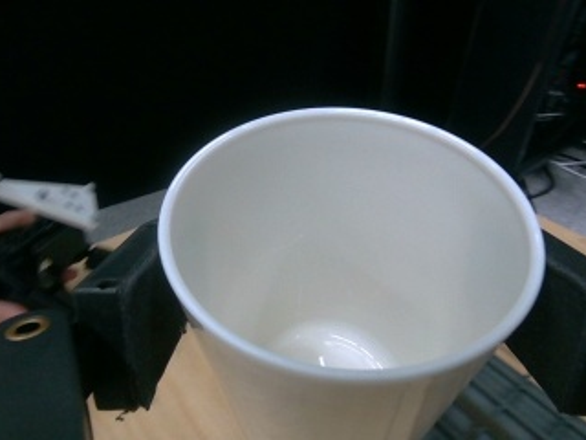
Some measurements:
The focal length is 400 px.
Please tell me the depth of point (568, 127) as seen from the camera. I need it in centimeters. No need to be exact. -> approx. 169 cm
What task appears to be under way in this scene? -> A gripper appears to be grasping or holding a white cup.
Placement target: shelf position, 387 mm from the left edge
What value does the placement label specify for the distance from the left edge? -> 387 mm
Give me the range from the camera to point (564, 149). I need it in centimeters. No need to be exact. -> approx. 178 cm
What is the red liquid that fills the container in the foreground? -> There is no red liquid; it appears empty.
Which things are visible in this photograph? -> A white cup, black gripper jaws, a wooden surface, part of a hand, and a dark background.
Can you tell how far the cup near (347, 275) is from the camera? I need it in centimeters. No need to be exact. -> approx. 14 cm
